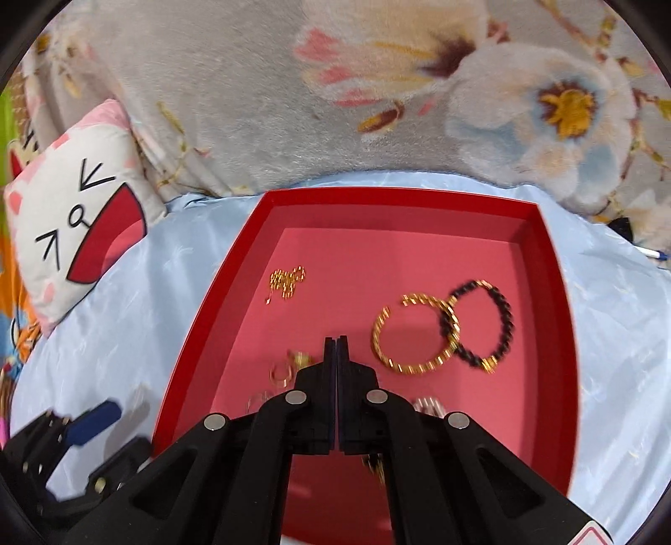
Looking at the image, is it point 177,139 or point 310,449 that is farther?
point 177,139

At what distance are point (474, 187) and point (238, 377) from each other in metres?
0.292

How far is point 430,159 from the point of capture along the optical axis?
24.8 cm

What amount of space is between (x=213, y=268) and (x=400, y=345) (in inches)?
8.16

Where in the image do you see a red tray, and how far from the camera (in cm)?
(378, 197), 20.5 cm

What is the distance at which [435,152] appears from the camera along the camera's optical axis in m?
0.239

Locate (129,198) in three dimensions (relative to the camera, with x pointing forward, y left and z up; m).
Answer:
(0.307, 0.338, 0.135)

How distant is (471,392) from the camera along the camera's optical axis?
0.466 feet

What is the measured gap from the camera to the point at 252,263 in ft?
0.690

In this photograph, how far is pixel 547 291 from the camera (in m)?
0.142

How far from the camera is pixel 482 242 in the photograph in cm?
20.4

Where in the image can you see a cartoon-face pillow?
(80, 218)

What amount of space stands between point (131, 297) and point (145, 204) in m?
0.181

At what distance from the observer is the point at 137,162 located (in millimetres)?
337

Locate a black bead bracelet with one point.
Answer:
[487,323]

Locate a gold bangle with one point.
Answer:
(413, 336)

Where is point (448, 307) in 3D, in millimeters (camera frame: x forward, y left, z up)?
(174, -80, -19)

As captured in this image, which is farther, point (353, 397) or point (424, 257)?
point (424, 257)

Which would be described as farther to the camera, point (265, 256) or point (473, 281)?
point (265, 256)

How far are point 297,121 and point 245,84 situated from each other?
0.251 feet

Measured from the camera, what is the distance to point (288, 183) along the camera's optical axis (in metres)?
0.337
